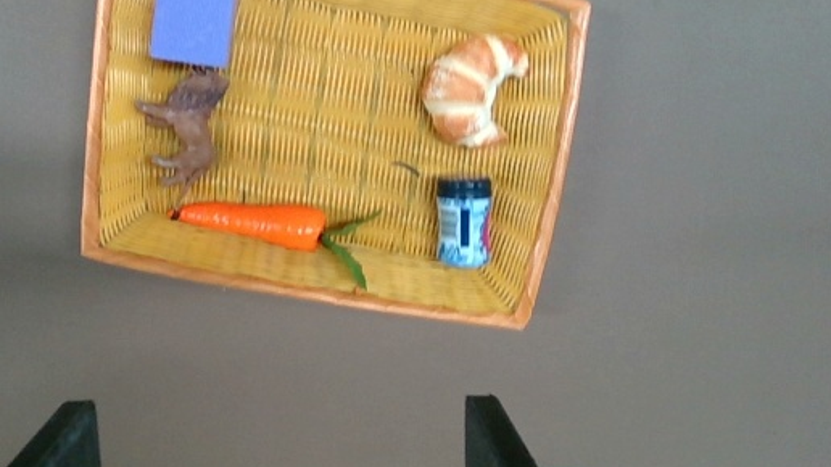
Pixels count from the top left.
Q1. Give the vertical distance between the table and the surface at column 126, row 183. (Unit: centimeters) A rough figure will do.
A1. Its height is 3 cm.

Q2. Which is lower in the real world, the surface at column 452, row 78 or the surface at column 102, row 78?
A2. It's the surface at column 452, row 78.

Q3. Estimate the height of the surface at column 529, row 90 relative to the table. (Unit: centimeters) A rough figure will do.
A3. It's 2 cm up.

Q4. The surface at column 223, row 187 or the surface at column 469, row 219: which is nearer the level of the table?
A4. It's the surface at column 223, row 187.

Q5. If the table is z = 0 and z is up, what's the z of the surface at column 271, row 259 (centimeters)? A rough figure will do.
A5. It's 3 cm up.

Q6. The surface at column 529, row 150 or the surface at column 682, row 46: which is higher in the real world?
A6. It's the surface at column 529, row 150.

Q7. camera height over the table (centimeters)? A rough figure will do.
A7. It's 57 cm up.

